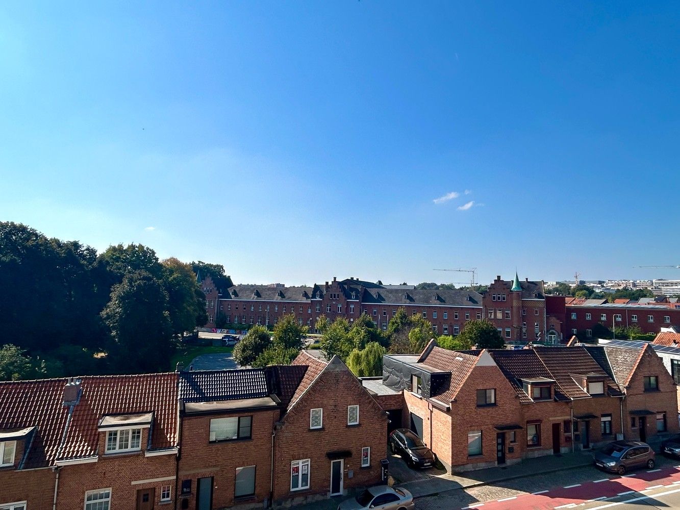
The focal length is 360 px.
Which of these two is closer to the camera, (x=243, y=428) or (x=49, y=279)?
(x=243, y=428)

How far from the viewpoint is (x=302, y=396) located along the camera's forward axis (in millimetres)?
19047

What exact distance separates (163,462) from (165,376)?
4.41m

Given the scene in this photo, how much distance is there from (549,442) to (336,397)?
51.4 feet

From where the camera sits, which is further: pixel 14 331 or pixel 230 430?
pixel 14 331

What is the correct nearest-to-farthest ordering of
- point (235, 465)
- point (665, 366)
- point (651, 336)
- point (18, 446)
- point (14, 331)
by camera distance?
point (18, 446), point (235, 465), point (665, 366), point (14, 331), point (651, 336)

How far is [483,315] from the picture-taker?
79.1 metres

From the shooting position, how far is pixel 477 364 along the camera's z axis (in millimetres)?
22719

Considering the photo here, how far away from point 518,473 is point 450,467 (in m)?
4.06

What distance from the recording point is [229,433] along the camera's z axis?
704 inches

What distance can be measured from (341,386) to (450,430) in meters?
7.55

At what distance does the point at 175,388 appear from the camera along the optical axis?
18922mm

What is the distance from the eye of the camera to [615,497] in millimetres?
18922

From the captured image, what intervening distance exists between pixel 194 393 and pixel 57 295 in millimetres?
43178

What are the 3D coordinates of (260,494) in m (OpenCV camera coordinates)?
(-3.98, 11.97, 18.06)

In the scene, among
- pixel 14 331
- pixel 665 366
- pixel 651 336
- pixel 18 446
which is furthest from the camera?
pixel 651 336

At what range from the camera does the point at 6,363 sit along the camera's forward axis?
30344 mm

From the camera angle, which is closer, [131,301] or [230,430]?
[230,430]

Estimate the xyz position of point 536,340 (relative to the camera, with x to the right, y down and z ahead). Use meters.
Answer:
(40.60, 17.67, 74.75)

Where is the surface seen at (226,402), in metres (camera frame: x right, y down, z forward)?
(-5.73, 7.47, 18.30)

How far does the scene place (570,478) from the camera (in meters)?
21.1

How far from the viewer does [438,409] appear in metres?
22.8

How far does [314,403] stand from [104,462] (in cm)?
956
